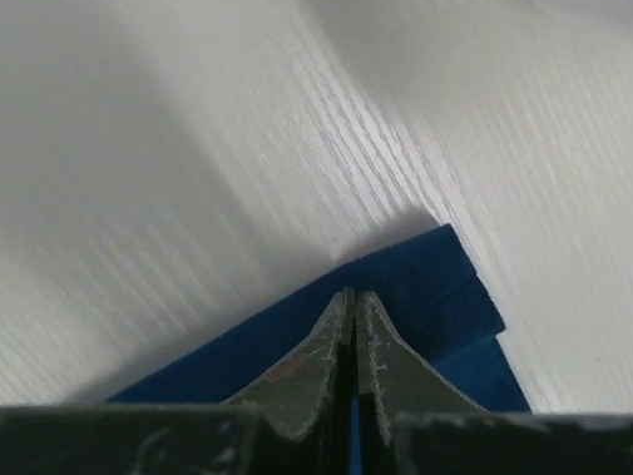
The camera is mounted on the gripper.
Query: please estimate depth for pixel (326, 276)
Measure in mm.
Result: 160mm.
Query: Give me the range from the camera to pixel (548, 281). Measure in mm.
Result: 174mm.
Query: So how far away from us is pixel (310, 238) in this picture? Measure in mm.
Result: 158mm.
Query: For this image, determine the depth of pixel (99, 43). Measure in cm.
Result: 13.8cm.
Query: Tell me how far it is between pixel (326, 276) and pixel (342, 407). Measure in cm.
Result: 8.6cm.
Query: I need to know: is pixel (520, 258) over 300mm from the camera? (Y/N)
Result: N.
